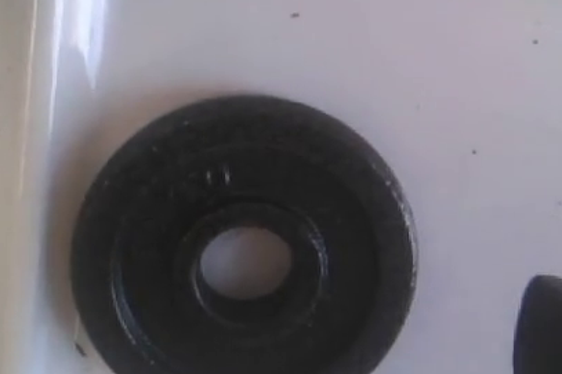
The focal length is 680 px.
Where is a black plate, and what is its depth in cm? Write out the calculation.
Position in the image: (246, 262)
Edges: (72, 261), (414, 261)
Span in pixels = 414 - 72 = 342 px
Physical span: about 9.1 cm
Depth = focal length * physical span / span in pixels = 680 * 9.1 / 342 = 18.1 cm
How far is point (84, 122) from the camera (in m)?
0.181
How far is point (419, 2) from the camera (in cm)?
17.9
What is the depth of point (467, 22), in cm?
18.1
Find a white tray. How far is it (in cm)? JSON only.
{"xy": [510, 47], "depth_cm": 18.2}
